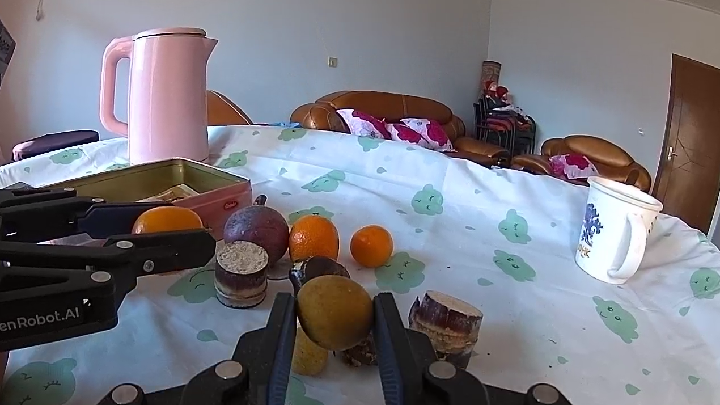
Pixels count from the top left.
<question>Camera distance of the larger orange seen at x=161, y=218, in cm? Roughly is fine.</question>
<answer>The larger orange seen at x=161, y=218 sits about 15 cm away.</answer>
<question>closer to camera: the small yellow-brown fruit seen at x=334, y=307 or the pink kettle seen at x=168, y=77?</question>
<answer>The small yellow-brown fruit is closer to the camera.</answer>
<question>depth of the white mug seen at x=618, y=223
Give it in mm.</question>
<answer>Close to 257 mm.</answer>
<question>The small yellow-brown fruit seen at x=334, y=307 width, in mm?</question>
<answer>Maybe 24 mm.</answer>
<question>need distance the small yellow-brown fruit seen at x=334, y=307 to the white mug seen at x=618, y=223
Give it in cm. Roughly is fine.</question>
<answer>Just about 32 cm.</answer>
